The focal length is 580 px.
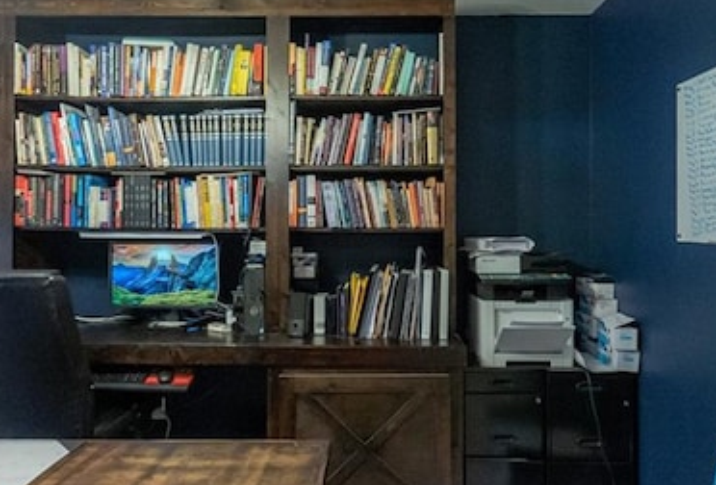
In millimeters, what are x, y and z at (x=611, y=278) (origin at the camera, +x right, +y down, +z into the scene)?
(1165, 162, 2742)

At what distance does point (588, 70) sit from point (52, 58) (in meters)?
2.65

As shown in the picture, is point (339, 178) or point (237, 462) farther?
point (339, 178)

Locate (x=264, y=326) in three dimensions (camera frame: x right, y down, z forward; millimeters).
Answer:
(-425, 377, 2644)

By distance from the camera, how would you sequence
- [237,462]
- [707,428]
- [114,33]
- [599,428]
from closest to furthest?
[237,462] < [707,428] < [599,428] < [114,33]

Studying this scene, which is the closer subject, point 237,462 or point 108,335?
point 237,462

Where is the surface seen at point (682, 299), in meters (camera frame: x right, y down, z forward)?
(1.15, 0.20, 2.12)

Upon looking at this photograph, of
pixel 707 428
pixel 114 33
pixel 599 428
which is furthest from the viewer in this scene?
pixel 114 33

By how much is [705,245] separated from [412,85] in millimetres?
1367

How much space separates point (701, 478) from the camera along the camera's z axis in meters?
2.01

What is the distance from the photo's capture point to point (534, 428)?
8.27 ft

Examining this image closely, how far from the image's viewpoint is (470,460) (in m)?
2.52

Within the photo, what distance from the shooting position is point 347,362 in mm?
2400

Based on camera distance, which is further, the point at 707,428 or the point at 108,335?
the point at 108,335

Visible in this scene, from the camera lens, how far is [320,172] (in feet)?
9.23

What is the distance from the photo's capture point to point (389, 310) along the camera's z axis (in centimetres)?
261

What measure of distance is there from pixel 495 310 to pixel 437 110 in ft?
3.12

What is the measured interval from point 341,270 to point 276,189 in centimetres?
61

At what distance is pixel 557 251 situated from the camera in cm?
309

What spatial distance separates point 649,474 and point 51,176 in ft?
9.59

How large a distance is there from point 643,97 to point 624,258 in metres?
0.70

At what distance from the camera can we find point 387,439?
2395mm

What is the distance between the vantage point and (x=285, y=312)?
8.76ft
